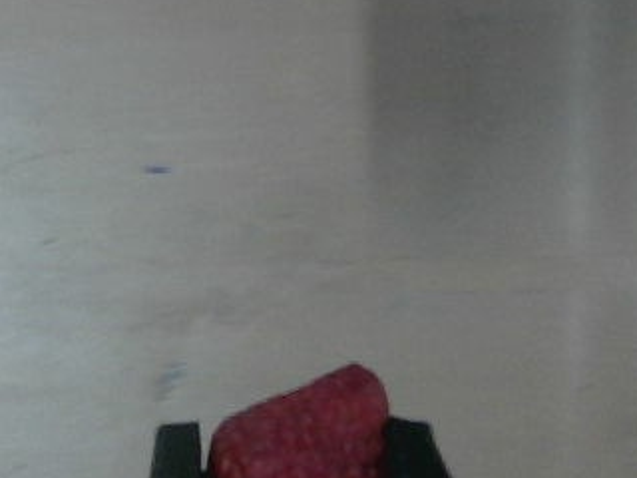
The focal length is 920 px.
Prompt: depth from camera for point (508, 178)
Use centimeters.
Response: About 25.2 centimeters

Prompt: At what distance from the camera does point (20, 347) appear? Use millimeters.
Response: About 253 millimeters

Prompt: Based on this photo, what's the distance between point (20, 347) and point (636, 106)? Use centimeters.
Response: About 17.8 centimeters

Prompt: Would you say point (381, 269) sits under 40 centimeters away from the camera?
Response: Yes

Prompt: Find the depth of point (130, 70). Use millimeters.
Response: About 231 millimeters

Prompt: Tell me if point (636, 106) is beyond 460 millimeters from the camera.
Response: No

